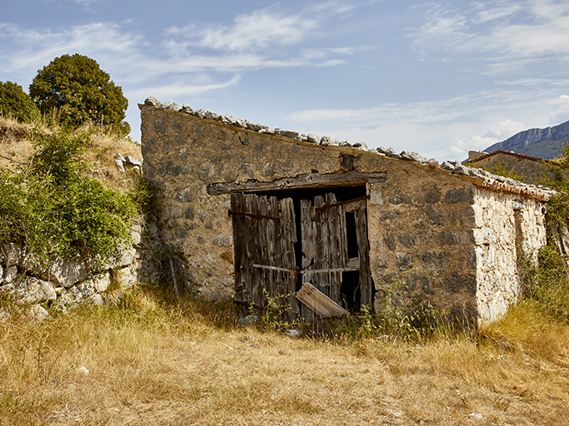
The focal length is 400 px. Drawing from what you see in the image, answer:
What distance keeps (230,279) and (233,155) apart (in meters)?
1.91

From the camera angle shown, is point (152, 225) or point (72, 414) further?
point (152, 225)

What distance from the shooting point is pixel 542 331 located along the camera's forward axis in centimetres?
499

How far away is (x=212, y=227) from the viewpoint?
6.24 metres

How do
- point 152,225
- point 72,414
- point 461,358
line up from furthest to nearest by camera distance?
point 152,225
point 461,358
point 72,414

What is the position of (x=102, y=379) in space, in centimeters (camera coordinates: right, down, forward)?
(-164, 151, 363)

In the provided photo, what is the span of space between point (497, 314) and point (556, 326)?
2.15 feet

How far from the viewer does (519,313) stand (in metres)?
5.35

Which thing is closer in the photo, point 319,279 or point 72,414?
point 72,414

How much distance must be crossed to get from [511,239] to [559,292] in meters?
0.95

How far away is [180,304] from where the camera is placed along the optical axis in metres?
5.91

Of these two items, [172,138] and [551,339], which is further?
[172,138]

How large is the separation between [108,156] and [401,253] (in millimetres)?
6467

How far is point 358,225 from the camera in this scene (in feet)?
18.5

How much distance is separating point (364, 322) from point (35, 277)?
13.2 feet

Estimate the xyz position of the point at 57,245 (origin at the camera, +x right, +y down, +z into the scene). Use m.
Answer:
(-2.64, 0.38, 4.68)

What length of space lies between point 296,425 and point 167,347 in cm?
209

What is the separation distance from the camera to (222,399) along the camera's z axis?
338cm

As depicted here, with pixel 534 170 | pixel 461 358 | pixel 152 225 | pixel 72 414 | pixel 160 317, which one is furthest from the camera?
pixel 534 170

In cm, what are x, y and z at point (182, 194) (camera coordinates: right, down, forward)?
(-162, -30, 639)

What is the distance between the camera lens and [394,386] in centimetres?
384

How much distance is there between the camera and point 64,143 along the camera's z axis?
5560mm

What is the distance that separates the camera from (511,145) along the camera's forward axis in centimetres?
7788
